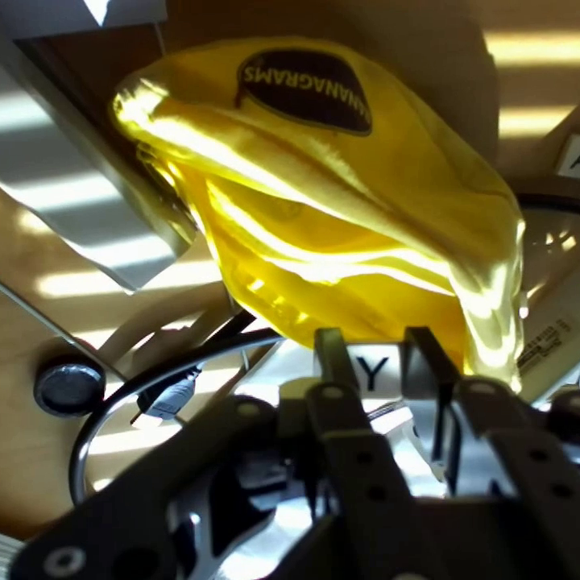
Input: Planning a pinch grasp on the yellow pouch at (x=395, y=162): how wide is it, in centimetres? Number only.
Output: 10.7
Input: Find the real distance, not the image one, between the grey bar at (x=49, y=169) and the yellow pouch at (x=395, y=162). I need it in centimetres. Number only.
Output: 11.5
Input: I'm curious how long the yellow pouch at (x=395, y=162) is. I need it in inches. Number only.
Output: 7.3
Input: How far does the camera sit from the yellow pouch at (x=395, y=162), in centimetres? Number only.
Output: 20.7
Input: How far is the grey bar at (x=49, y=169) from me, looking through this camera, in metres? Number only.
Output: 0.180
